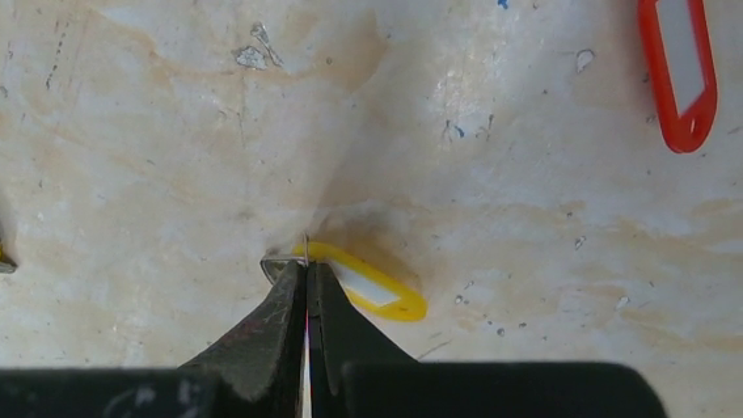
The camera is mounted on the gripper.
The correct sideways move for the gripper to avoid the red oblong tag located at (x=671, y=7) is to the left.
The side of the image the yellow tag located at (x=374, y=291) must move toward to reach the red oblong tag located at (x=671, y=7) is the right.
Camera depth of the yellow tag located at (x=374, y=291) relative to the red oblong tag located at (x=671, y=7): farther.
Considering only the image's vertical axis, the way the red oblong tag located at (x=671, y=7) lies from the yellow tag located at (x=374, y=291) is up.
